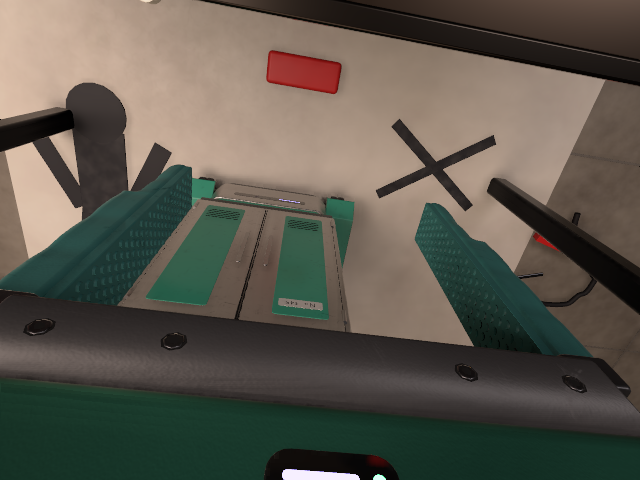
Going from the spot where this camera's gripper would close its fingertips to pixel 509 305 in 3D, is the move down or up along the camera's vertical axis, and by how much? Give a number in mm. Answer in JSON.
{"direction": "down", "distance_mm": 42}

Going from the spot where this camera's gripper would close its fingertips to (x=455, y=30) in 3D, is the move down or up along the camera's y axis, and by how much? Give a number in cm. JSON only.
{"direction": "up", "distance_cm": 19.9}

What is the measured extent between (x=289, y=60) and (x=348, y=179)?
16.30 inches

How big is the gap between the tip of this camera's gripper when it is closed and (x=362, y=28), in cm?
27.0

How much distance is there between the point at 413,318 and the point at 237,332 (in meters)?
1.565

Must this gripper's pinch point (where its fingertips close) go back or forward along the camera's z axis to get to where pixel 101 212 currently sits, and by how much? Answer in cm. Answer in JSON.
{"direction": "back", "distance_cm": 7.4}

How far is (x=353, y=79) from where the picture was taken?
112.3 cm

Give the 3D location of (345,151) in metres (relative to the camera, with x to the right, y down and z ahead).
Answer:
(0.085, -0.294, 1.223)

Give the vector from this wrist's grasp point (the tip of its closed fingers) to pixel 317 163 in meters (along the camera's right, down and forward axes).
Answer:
(-0.002, -0.238, 1.032)

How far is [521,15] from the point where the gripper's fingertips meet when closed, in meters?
0.367

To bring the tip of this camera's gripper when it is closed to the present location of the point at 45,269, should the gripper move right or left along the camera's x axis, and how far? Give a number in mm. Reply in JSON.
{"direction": "left", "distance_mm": 68}

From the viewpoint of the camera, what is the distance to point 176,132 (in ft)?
3.879

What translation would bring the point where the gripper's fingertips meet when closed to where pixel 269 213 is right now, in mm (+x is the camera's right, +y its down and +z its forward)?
(-133, -53, 807)

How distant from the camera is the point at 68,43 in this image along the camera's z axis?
106.1 centimetres

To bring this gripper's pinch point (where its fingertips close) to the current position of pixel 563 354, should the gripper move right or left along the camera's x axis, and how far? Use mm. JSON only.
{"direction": "right", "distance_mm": 73}

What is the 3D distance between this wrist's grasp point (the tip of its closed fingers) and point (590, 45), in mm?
418

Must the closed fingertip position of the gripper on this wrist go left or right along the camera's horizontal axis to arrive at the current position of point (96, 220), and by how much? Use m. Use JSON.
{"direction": "left", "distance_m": 0.071}

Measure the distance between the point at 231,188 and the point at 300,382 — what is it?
1.137 metres

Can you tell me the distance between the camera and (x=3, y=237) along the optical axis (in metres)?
1.344

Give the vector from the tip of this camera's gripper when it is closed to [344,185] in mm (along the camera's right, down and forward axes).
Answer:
(91, -169, 1070)
